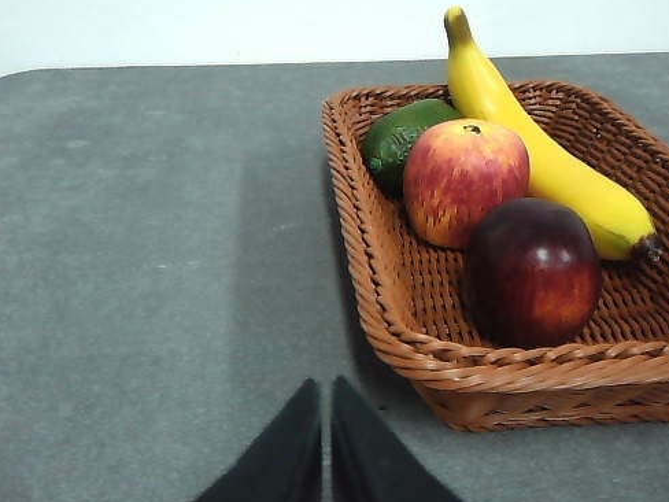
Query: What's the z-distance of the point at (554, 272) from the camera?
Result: 27 centimeters
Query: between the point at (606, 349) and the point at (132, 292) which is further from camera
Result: the point at (132, 292)
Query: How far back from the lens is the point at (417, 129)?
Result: 39 centimeters
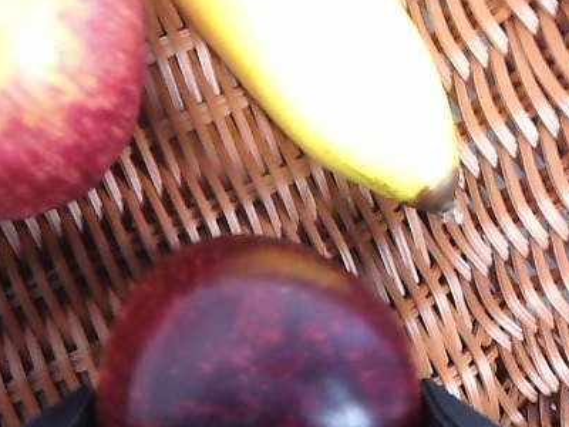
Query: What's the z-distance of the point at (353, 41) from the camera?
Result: 13 centimeters
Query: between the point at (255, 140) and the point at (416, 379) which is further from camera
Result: the point at (255, 140)
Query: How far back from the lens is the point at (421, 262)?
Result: 17 centimeters
